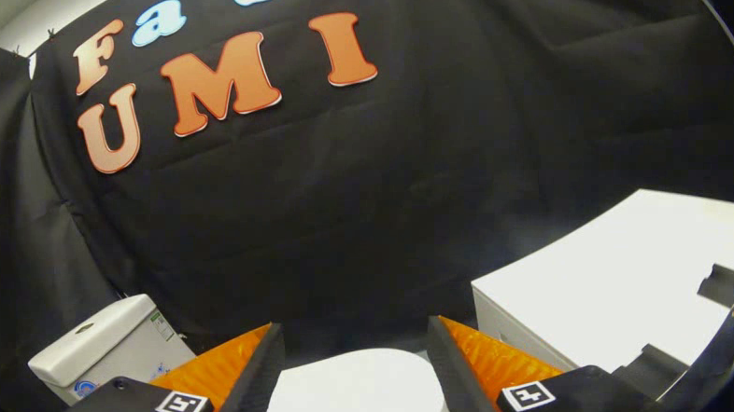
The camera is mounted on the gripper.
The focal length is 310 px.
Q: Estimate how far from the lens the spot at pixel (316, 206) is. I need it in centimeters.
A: 103.0 centimeters
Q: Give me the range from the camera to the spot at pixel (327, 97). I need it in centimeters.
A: 97.7 centimeters
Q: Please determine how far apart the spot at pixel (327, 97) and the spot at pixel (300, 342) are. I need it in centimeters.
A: 113.0 centimeters
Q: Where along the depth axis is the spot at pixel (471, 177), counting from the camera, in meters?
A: 1.077 meters
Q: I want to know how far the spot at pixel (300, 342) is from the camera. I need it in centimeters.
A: 117.5 centimeters
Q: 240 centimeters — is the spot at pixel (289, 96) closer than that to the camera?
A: yes
